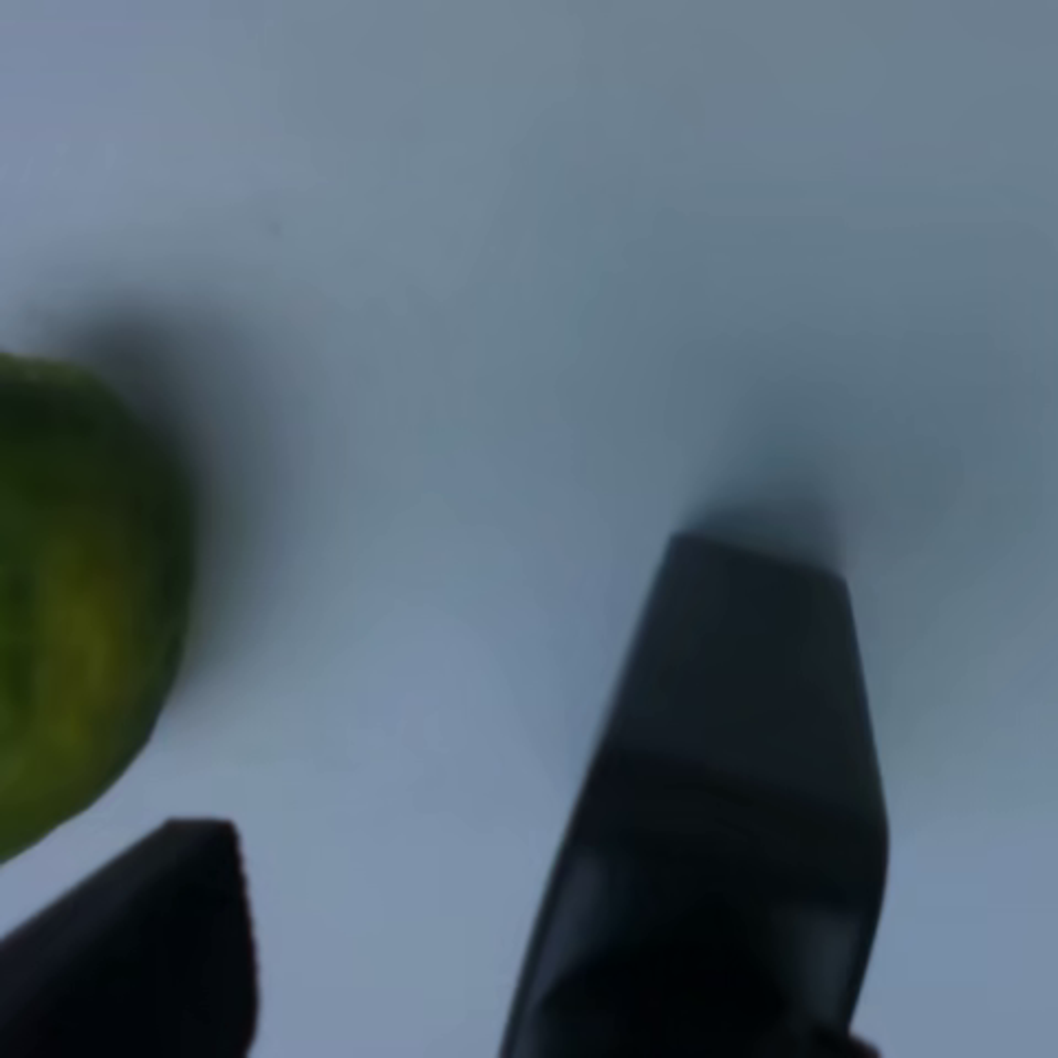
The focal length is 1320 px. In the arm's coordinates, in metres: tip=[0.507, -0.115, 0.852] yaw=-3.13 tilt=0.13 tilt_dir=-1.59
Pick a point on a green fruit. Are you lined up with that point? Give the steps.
Green fruit: pixel (95, 501)
Going straight down, the gripper lands at: (742, 755)
Gap right in the image ≈ -0.096 m
Gap up in the image ≈ 0.015 m
Image right, in the arm's axes = (cos(yaw), sin(yaw)) = (cos(-3.13), sin(-3.13)) = (-1.000, -0.012)
Image up, in the arm's axes = (-sin(yaw), cos(yaw)) = (0.012, -1.000)
Move = gap right * image right + gap up * image up = -0.096 * (-1.000, -0.012) + 0.015 * (0.012, -1.000) = (0.096, -0.014) m
New position = tip + move = (0.507, -0.115) + (0.096, -0.014) = (0.603, -0.129) m
Length of the move = sqrt(0.096^2 + (-0.014)^2) = 0.097 m
Lined up (within 0.02 m)? 0.097 >= 0.02, so no
